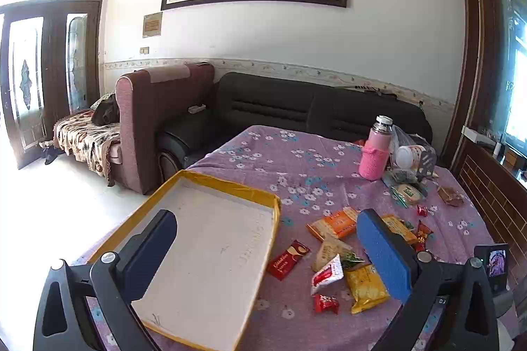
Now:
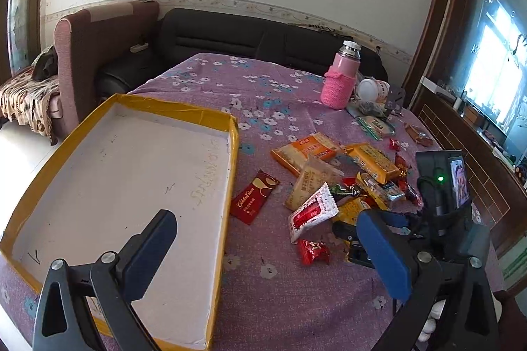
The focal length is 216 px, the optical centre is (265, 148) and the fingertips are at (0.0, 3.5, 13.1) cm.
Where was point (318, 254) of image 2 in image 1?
[328, 305]
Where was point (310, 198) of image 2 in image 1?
[326, 264]
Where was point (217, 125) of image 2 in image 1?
[265, 202]
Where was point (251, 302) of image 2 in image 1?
[271, 332]
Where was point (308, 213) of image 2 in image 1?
[324, 275]
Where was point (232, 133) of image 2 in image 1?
[275, 209]
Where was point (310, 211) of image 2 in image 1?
[325, 274]
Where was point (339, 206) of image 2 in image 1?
[352, 271]
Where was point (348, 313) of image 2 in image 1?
out of view
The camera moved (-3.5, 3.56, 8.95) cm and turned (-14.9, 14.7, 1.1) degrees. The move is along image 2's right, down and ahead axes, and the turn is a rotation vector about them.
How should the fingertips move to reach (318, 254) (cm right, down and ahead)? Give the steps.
In image 1: (328, 305)
Lens distortion: too large to triangulate
Depth by eye ~ 20.9 cm
Right of the camera ~ 5.7 cm
Down from the camera ~ 11.5 cm
From the fingertips = (right, down, depth) - fingertips = (5.7, 11.5, 20.9) - (0.0, 3.5, 13.1) = (5.7, 8.0, 7.8) cm
Between the fingers? no
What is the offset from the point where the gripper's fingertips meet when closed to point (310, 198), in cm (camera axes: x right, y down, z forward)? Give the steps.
In image 1: (326, 264)
Lens distortion: too large to triangulate
Depth by eye ~ 23.5 cm
Right of the camera ~ 5.0 cm
Down from the camera ~ 5.6 cm
From the fingertips = (right, down, depth) - fingertips = (5.0, 5.6, 23.5) - (0.0, 3.5, 13.1) = (5.0, 2.1, 10.4) cm
Between the fingers? no
